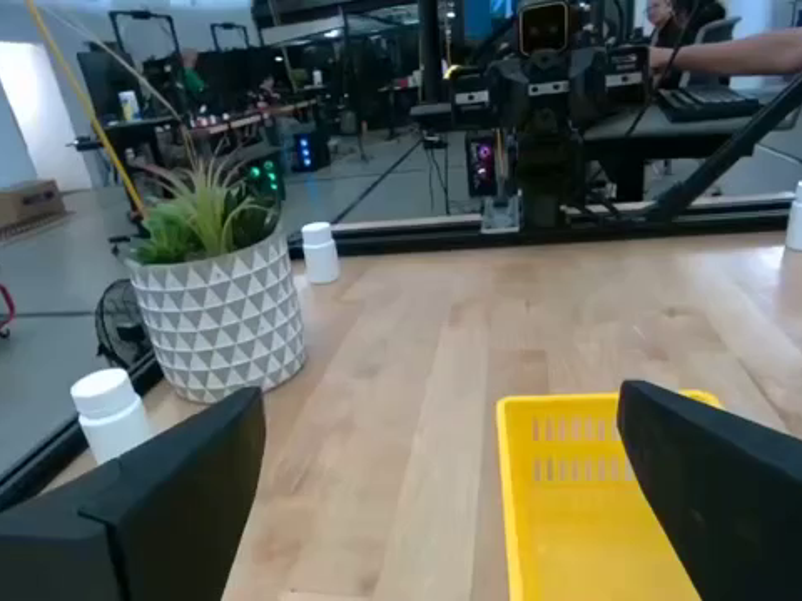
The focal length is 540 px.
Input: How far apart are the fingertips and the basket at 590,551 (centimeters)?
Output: around 21.4 cm
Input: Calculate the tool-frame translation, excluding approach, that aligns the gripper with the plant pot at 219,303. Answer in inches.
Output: 5.5 in left, 3.3 in down
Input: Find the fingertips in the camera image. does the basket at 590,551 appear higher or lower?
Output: lower
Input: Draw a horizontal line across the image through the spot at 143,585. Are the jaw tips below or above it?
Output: above
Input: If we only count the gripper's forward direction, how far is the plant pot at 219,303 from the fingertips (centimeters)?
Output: around 29.2 cm
